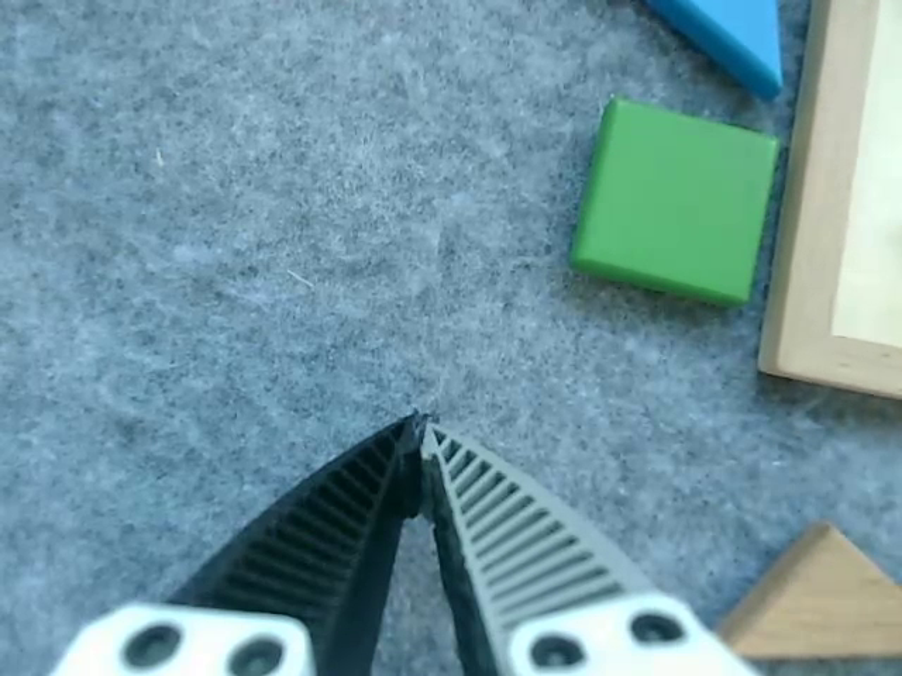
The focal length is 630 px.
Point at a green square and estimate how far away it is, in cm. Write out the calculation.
Pixel: (675, 200)
Opposite edges: (586, 182), (765, 223)
Apparent size = √((765 - 586)² + (223 - 182)²) = 184 px
Actual size ≈ 3.6 cm
Distance from the camera = focal length × actual size / apparent size = 630 × 3.6 / 184 = 12.3 cm
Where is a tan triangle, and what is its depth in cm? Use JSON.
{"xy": [818, 620], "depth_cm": 12.0}
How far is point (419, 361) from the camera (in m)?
0.133
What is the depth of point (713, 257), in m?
0.125
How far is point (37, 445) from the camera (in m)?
0.133
